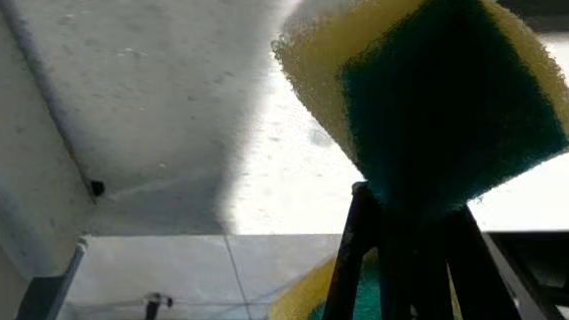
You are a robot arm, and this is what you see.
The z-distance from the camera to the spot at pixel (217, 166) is 0.28 meters.
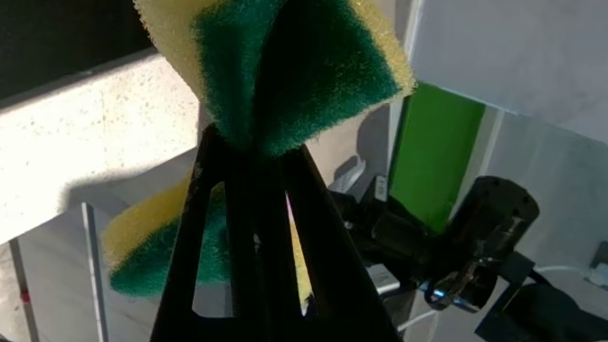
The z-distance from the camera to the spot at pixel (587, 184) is 1.10 meters.
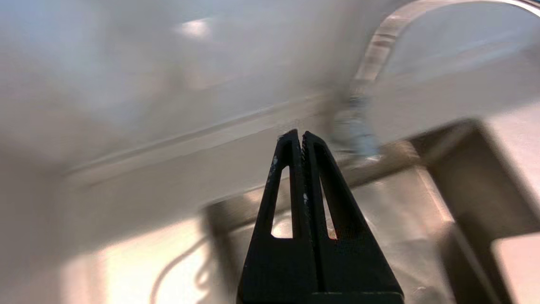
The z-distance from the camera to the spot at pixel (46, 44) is 0.27 meters.
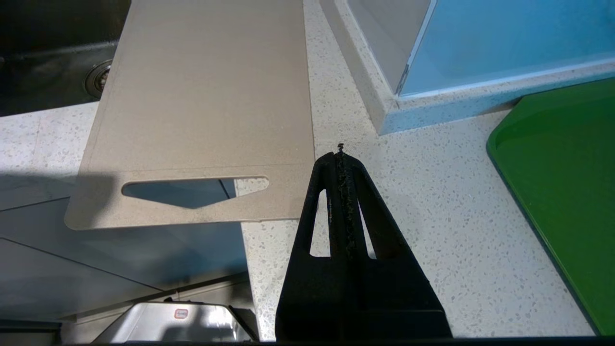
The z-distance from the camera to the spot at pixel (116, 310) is 1.07 meters.
